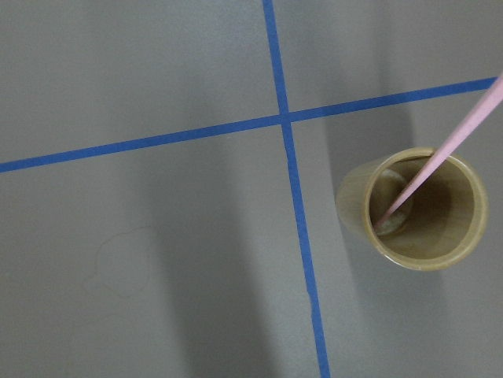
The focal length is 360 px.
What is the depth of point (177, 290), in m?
0.393
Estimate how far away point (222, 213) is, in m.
0.386
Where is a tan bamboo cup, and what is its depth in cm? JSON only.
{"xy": [437, 227], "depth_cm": 29.0}
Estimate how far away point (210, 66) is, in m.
0.383
